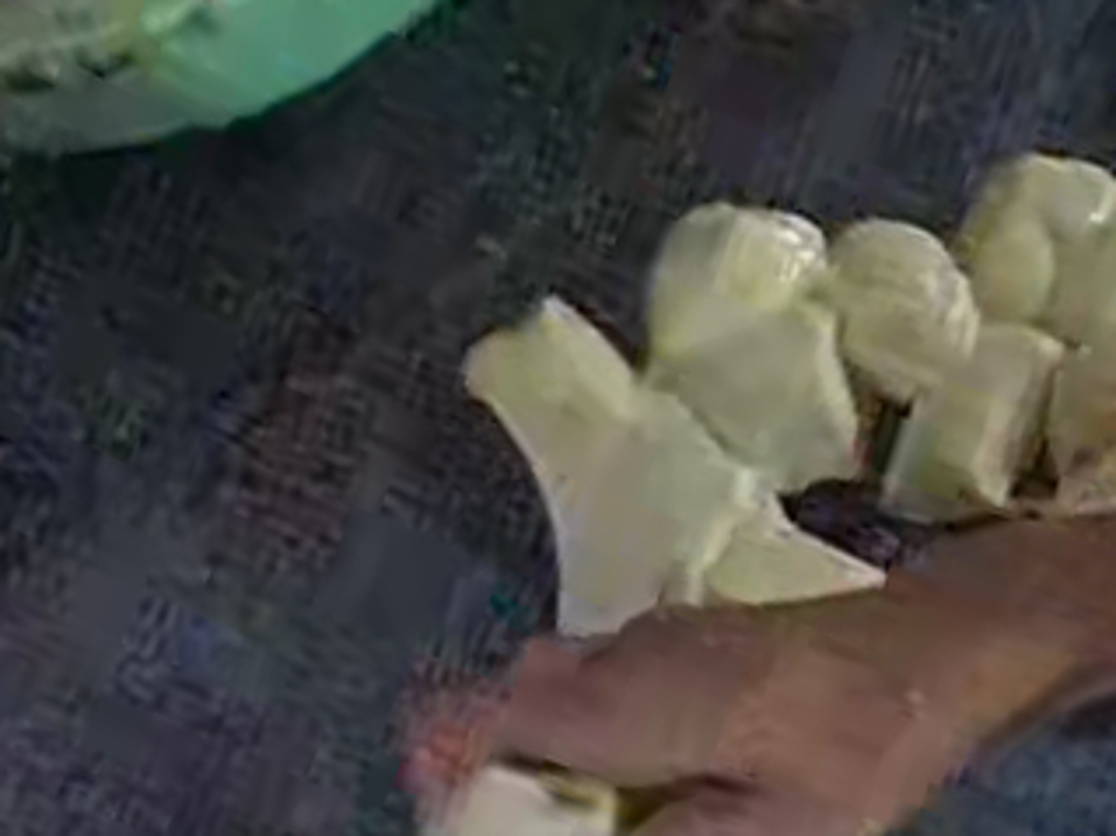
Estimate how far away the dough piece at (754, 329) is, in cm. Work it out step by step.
Opposite edges: (783, 211), (783, 494)
True span ≈ 8.2 cm
Apparent span = 494 - 211 = 283 px
Focal length ≈ 2070 px
Depth = focal length · true span / apparent span = 2070 · 8.2 / 283 = 60.0 cm
